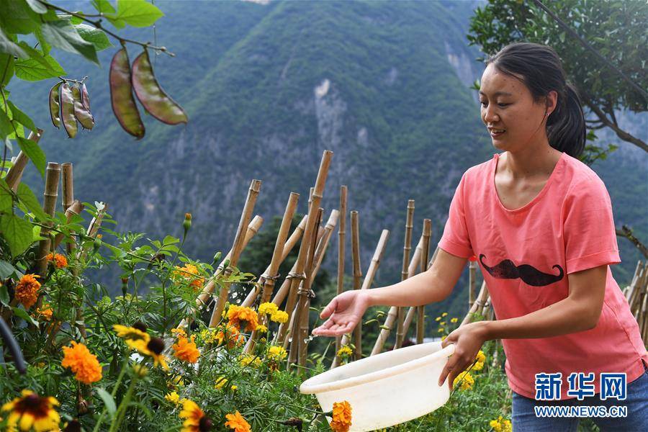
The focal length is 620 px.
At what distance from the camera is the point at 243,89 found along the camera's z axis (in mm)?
36188

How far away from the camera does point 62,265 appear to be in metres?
1.03

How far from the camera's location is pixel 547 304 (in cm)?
114

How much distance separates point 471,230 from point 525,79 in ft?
1.07

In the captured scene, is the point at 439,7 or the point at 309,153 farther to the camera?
the point at 439,7

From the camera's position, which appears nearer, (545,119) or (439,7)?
(545,119)

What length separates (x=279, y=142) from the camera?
36.1 meters

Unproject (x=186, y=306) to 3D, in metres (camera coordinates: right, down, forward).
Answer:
(-0.24, 0.16, 1.09)

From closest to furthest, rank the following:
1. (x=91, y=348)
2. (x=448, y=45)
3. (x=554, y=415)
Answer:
(x=91, y=348), (x=554, y=415), (x=448, y=45)

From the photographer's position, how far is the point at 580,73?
480 centimetres

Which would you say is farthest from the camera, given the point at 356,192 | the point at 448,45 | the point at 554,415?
the point at 448,45

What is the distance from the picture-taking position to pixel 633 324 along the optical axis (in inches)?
45.7

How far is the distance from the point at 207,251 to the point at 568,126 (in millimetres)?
28320

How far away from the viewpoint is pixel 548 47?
1.17 m

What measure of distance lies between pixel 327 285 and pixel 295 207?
11423mm

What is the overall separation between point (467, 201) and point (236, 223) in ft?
101

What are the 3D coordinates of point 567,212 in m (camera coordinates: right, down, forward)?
(0.42, -0.01, 1.08)

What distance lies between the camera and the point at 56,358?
3.27ft

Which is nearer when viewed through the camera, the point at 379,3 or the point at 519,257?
the point at 519,257

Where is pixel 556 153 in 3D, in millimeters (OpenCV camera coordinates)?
(430, -117, 1155)

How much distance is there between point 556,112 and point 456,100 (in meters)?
35.2

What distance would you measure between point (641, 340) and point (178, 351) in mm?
867

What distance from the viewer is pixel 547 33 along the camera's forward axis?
4.66m
